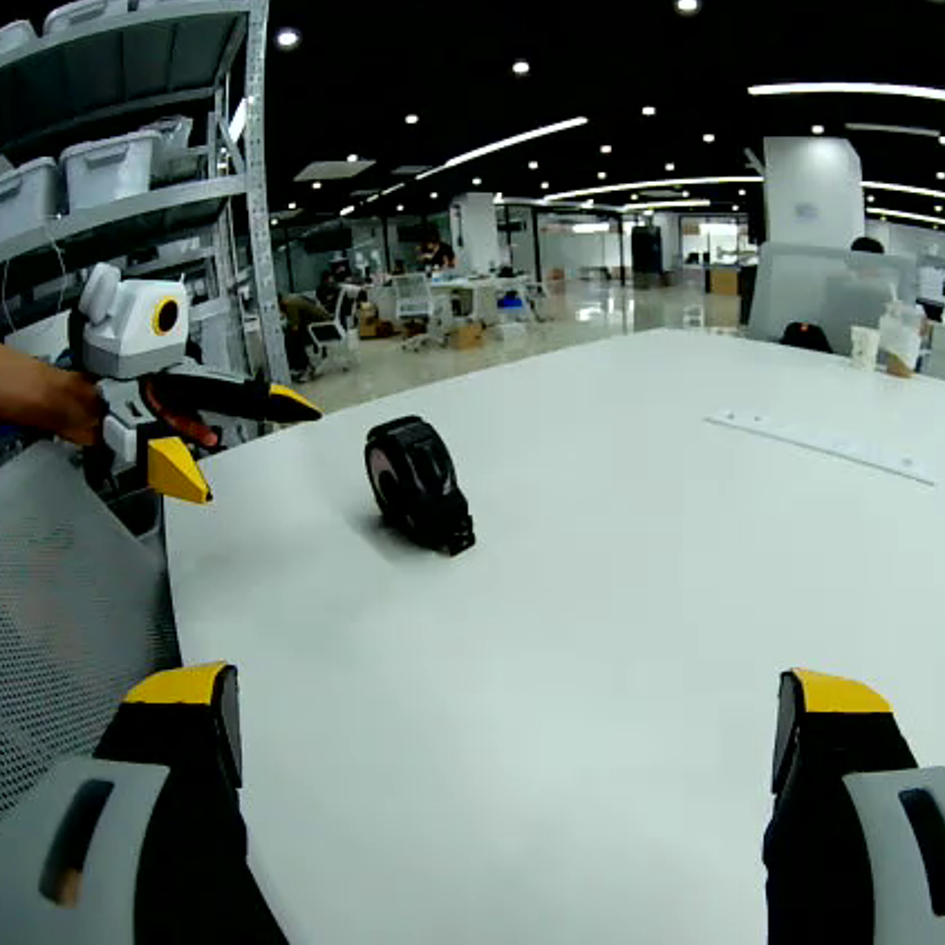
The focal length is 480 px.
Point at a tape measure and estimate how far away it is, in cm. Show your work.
Pixel: (406, 457)
Endpoints: (393, 422), (439, 548)
Apparent span = sqrt((439 - 393)^2 + (548 - 422)^2) = 134 px
Actual span ≈ 9.8 cm
Depth = focal length * actual span / apparent span = 480 * 9.8 / 134 = 35.1 cm
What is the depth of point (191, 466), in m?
0.203
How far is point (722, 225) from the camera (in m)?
4.733
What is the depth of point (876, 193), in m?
4.102
